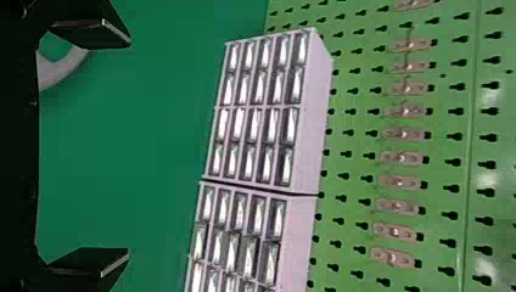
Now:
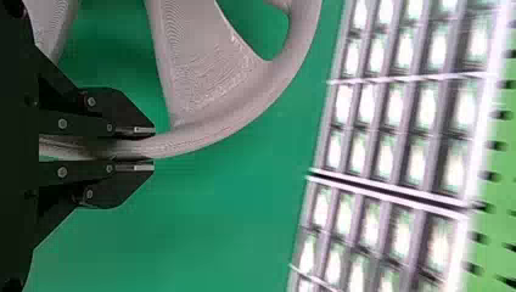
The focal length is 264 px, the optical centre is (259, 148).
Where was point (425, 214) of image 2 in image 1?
[271, 200]
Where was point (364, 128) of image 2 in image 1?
[236, 142]
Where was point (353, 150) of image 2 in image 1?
[229, 159]
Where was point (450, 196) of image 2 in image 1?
[286, 186]
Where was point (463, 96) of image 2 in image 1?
[290, 120]
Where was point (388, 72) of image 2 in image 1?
[251, 101]
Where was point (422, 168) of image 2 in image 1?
[270, 168]
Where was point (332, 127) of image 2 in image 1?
[216, 142]
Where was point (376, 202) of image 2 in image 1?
[243, 195]
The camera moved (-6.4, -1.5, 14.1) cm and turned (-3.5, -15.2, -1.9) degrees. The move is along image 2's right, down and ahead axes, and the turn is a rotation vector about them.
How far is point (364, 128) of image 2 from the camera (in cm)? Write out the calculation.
Match in image 1: (236, 142)
Lens distortion: small
With the camera's turn undone = (236, 142) rotated by (3.5, 15.2, 1.9) degrees = (307, 126)
Shift in x = 307 − 364 = -57 px
Pixels from centre = 307 − 259 = 48 px
Depth = (focal length × move right − pixels from centre × move ahead) ÷ shift = (264 × (-6.4) − 48 × 14.1) ÷ (-57) = (-1689.6 − 676.8) ÷ (-57) = -2366.4 ÷ (-57) = 41.5 cm
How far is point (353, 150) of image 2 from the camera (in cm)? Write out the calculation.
Match in image 1: (229, 159)
Lens distortion: small
With the camera's turn undone = (229, 159) rotated by (3.5, 15.2, 1.9) degrees = (299, 143)
Shift in x = 299 − 353 = -54 px
Pixels from centre = 299 − 259 = 40 px
Depth = (focal length × move right − pixels from centre × move ahead) ÷ shift = (264 × (-6.4) − 40 × 14.1) ÷ (-54) = (-1689.6 − 564) ÷ (-54) = -2253.6 ÷ (-54) = 41.7 cm
